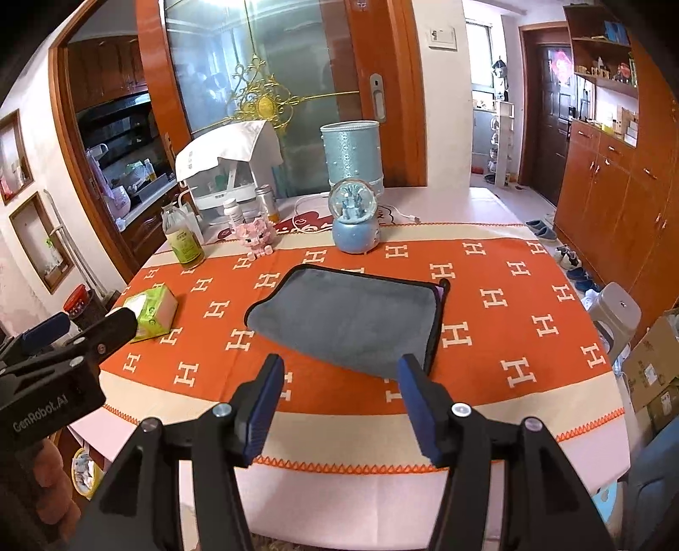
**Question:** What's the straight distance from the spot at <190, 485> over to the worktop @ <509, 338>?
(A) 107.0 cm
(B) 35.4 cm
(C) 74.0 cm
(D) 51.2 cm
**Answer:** D

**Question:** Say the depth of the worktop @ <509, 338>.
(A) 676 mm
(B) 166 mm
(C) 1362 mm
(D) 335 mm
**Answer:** D

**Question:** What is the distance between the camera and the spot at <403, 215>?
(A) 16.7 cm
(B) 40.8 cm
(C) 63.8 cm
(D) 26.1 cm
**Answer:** C

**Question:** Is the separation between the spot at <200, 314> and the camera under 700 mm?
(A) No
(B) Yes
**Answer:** B

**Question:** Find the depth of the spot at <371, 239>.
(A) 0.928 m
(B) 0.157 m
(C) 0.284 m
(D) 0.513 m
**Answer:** D

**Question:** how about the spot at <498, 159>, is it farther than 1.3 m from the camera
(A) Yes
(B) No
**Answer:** A

